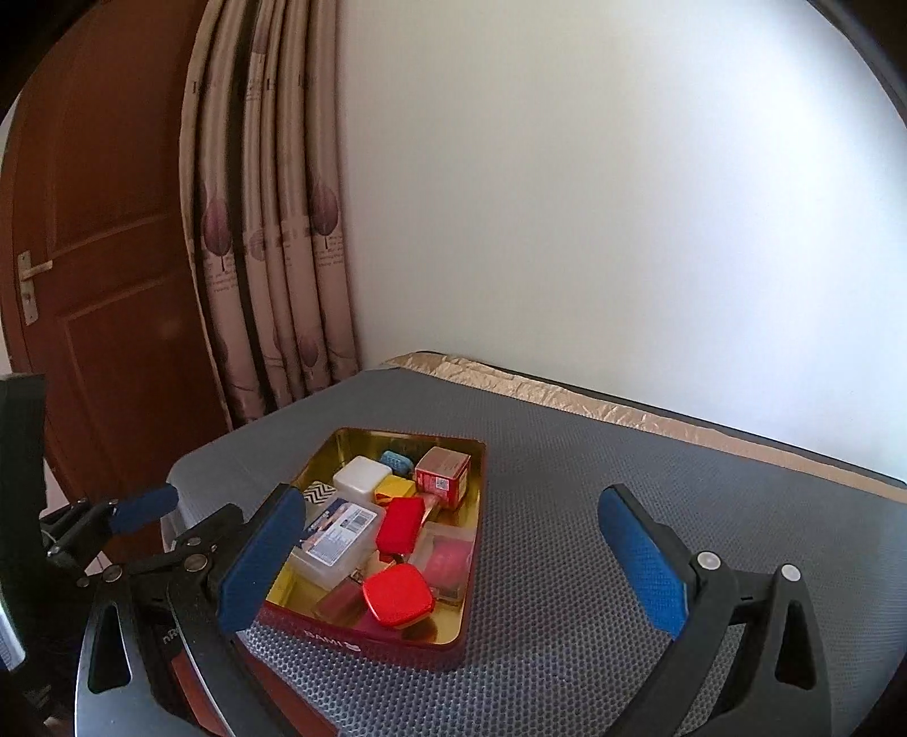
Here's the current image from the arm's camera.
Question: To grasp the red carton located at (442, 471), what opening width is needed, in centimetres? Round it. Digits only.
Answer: 6

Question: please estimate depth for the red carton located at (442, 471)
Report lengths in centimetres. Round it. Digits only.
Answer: 35

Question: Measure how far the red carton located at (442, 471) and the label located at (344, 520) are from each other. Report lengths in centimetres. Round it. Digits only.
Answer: 11

